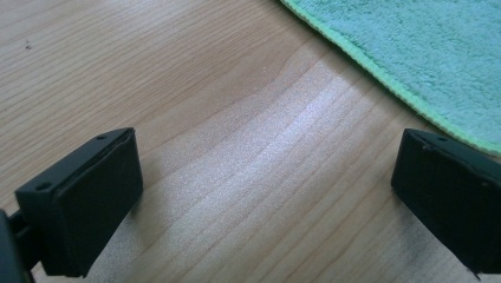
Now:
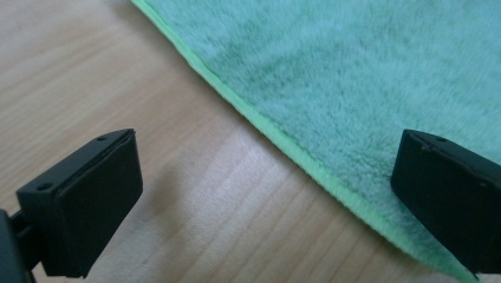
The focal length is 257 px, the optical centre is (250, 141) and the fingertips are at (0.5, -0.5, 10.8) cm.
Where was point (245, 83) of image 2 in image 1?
[315, 4]
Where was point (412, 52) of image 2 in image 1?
out of view
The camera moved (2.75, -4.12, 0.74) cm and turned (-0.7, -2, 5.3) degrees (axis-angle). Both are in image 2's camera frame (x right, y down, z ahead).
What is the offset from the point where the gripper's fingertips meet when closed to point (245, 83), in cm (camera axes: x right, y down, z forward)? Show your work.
In image 1: (315, 4)
Lens distortion: small
Without the rotation = (315, 4) rotated by (0.7, 2, -5.3) degrees = (312, -7)
Parallax in y = -7 - 83 = -90 px
Pixels from centre = -7 - 141 = -148 px
Depth = (focal length * move down - pixels from centre * move ahead) / parallax = (257 * (-4.12) - (-148) * 0.74) / (-90) = (-1058.84 - (-109.52)) / (-90) = -949.32 / (-90) = 10.5 cm
Right of the camera = (x - centre x) * depth / focal length = (245 - 250) * 10.5 / 257 = -0.2 cm
Down from the camera = (y - centre y) * depth / focal length = (83 - 141) * 10.5 / 257 = -2.4 cm
From the fingertips = (right, down, depth) - fingertips = (-0.2, -2.4, 10.5) - (0.5, -0.5, 10.8) = (-0.7, -1.9, -0.3) cm
Between the fingers? no
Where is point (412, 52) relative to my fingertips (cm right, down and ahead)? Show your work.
In image 1: out of view, so can't triangulate
Depth ≈ 11.1 cm
Right of the camera = (x - centre x) * depth / focal length = (412 - 250) * 11.1 / 257 = 7.0 cm
Down from the camera = (y - centre y) * depth / focal length = (52 - 141) * 11.1 / 257 = -3.8 cm
From the fingertips = (right, down, depth) - fingertips = (7.0, -3.8, 11.1) - (0.5, -0.5, 10.8) = (6.5, -3.3, 0.3) cm
Between the fingers? no
